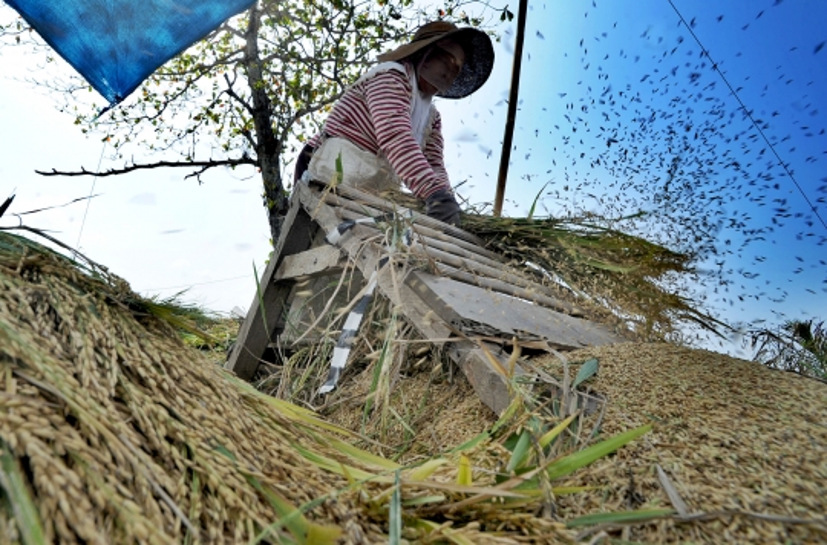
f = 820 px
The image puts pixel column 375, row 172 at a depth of 2.10 m.
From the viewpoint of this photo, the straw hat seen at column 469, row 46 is 2.28 m away.
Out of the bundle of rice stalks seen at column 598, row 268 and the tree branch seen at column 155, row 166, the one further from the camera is the tree branch.
